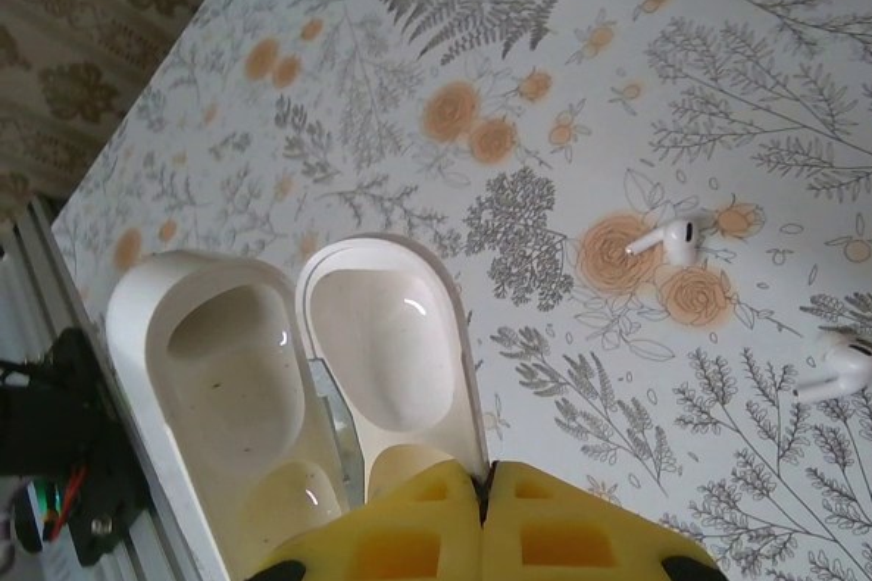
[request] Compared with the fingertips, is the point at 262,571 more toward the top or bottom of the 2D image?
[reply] Bottom.
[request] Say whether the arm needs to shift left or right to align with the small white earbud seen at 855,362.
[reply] Right.
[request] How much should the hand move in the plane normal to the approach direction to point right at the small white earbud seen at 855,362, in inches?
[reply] 5.5 inches to the right; 1.8 inches down.
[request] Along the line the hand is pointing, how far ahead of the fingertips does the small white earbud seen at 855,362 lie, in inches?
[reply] 4.1 inches.
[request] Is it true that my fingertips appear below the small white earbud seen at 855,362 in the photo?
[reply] Yes.
